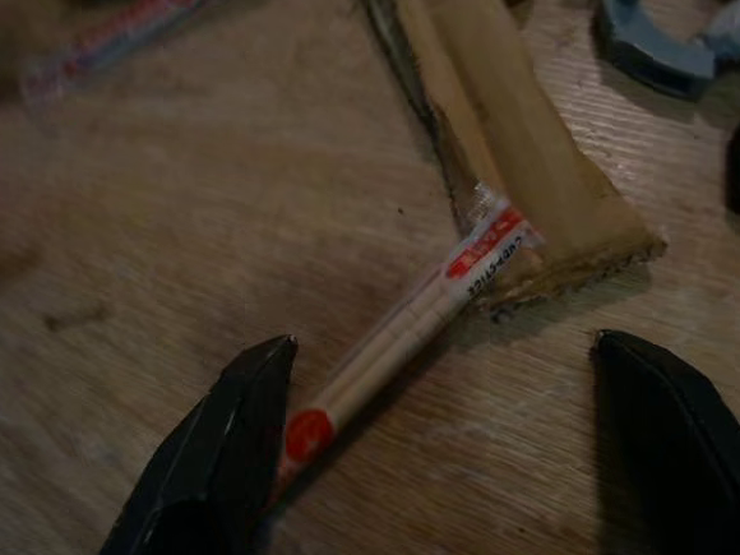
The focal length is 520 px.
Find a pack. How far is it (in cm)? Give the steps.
Pixel: (408, 314)
Edges: (282, 455), (521, 216)
Size in the image = sqrt((521 - 282)^2 + (455 - 216)^2) = 338 px
Real size: about 6.4 cm
Depth = focal length * real size / size in the image = 520 * 6.4 / 338 = 9.8 cm
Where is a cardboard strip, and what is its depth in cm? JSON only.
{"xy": [510, 169], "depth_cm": 10.9}
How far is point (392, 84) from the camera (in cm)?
13.4
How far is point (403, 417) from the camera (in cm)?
10.4
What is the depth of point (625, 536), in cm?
9.1
